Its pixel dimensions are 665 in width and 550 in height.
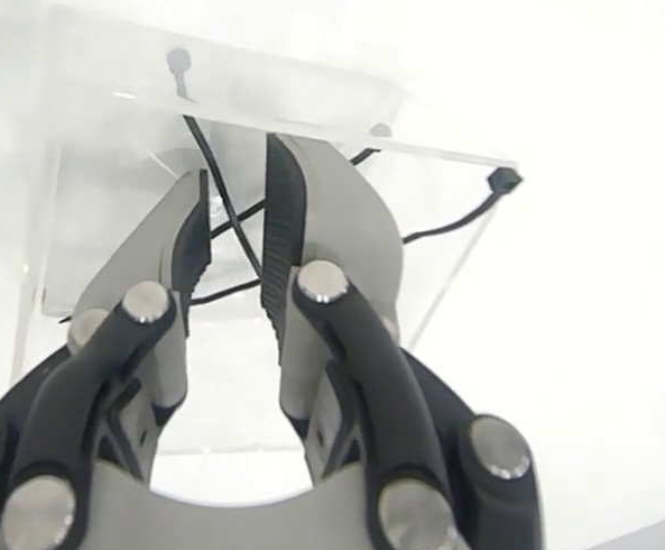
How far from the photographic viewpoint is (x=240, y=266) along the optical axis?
0.161 m

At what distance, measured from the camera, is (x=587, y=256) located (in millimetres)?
219

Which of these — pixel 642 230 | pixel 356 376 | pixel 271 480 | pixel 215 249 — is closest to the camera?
pixel 356 376

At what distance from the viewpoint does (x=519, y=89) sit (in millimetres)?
153

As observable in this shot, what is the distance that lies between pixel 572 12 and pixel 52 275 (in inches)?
6.56

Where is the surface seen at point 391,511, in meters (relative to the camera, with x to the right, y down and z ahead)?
(0.005, 0.025, 0.066)

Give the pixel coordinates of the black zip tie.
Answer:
[205,148]

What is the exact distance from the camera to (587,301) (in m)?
0.239

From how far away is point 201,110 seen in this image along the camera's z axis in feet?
0.395

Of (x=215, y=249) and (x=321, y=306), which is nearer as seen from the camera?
(x=321, y=306)

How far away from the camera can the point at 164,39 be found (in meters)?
0.105

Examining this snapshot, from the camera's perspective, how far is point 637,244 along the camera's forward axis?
223 millimetres

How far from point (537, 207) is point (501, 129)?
40 mm

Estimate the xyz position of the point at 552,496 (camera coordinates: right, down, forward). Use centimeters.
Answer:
(12.0, 12.0, 35.8)

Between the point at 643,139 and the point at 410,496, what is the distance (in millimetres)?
167

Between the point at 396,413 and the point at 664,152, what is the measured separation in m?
0.169

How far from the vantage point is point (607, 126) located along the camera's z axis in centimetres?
17.5

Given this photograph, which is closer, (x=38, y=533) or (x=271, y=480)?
(x=38, y=533)
